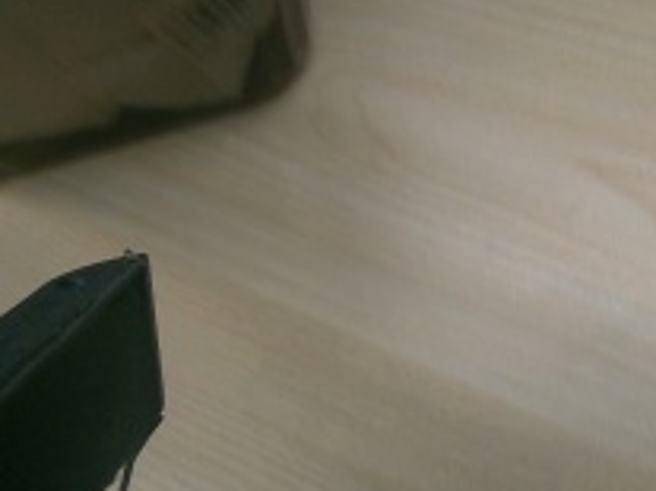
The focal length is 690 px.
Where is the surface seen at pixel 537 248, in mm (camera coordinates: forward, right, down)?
(171, 54, 1)

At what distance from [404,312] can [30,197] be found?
0.12 m

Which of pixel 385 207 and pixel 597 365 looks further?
pixel 385 207

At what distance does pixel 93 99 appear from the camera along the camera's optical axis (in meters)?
0.19

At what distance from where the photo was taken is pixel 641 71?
0.19 meters

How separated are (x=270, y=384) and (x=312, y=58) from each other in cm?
10.4

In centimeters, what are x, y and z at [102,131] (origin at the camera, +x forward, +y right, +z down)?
(20.4, -6.3, -3.3)

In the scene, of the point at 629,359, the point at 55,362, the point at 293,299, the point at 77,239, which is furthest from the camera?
the point at 77,239

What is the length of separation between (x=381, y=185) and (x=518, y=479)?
8.4 cm

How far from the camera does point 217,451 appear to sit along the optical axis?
16.3cm

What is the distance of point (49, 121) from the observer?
195 mm

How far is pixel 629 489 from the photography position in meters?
0.14

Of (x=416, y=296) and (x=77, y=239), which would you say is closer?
(x=416, y=296)

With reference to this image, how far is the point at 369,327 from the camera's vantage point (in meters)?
0.17

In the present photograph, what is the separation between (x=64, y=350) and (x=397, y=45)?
0.542 feet

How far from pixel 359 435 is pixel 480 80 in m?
0.11

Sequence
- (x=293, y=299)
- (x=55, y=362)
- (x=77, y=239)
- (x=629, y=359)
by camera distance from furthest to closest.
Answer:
1. (x=77, y=239)
2. (x=293, y=299)
3. (x=629, y=359)
4. (x=55, y=362)

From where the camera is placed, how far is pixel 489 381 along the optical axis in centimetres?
15.8

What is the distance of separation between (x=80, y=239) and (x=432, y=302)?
99mm

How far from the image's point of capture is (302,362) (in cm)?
16.9

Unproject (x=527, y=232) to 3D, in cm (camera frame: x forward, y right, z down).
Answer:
(17.4, 5.2, -0.3)

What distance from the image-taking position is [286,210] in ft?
0.63

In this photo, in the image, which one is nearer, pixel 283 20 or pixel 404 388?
pixel 404 388
